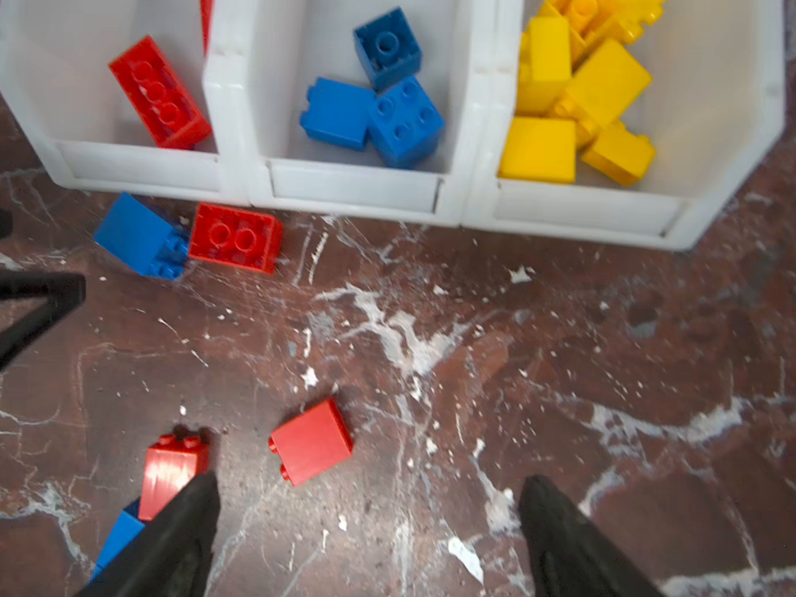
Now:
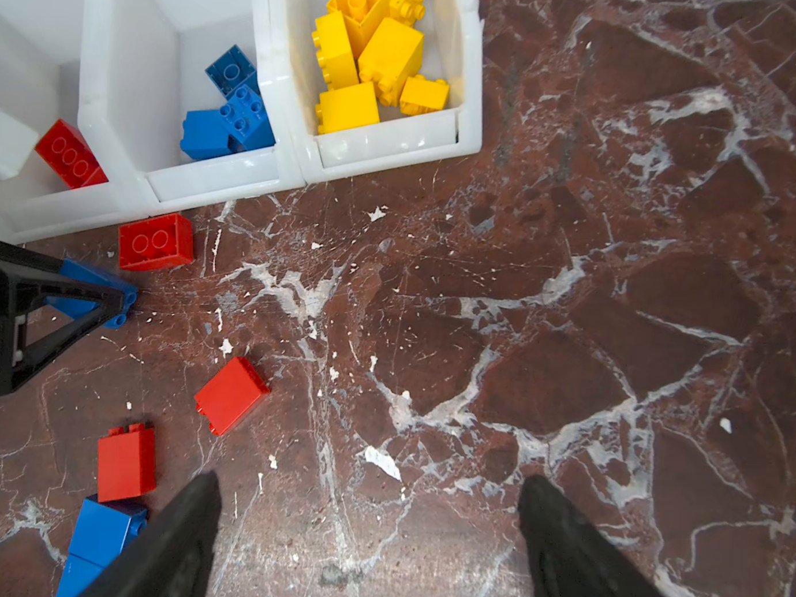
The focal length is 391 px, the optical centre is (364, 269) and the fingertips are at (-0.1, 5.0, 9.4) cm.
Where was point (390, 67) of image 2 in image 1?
[601, 108]
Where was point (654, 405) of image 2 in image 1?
[775, 584]
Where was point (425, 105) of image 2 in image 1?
[623, 167]
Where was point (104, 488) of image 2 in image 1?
[147, 503]
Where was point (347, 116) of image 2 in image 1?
[536, 160]
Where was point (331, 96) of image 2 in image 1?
[519, 126]
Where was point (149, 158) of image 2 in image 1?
[271, 136]
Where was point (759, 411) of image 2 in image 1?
out of view
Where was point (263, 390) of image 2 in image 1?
[349, 442]
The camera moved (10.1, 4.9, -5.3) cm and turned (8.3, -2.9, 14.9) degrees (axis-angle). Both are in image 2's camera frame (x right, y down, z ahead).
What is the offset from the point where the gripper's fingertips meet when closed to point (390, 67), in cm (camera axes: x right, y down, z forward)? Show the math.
Same point in image 1: (601, 108)
Lens distortion: small
Corrected for the turn = (601, 108) rotated by (-8.3, 2.9, -14.9) degrees = (572, 112)
Parallax in x = 572 - 390 = 182 px
Pixels from centre = 572 - 364 = 208 px
Depth = (focal length * move right - pixels from centre * move ahead) / parallax = (391 * 10.1 - 208 * (-5.3)) / 182 = (3949.1 - (-1102.4)) / 182 = 5051.5 / 182 = 27.8 cm
Right of the camera: about 1.8 cm
Down from the camera: about -13.4 cm
From the fingertips = (right, down, depth) - fingertips = (1.8, -13.4, 27.8) - (-0.1, 5.0, 9.4) = (1.9, -18.4, 18.4) cm
Would the fingertips close on that exact spot? no
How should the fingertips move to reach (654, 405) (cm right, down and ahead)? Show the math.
Same point in image 1: (775, 584)
Lens distortion: small
Corrected for the turn = (775, 584) rotated by (-8.3, 2.9, -14.9) degrees = (966, 565)
Parallax in x = 966 - 654 = 312 px
Pixels from centre = 966 - 364 = 602 px
Depth = (focal length * move right - pixels from centre * move ahead) / parallax = (391 * 10.1 - 602 * (-5.3)) / 312 = (3949.1 - (-3190.6)) / 312 = 7139.7 / 312 = 22.9 cm
Right of the camera: about 17.1 cm
Down from the camera: about 7.5 cm
From the fingertips = (right, down, depth) - fingertips = (17.1, 7.5, 22.9) - (-0.1, 5.0, 9.4) = (17.2, 2.5, 13.5) cm
Would the fingertips close on that exact spot? no
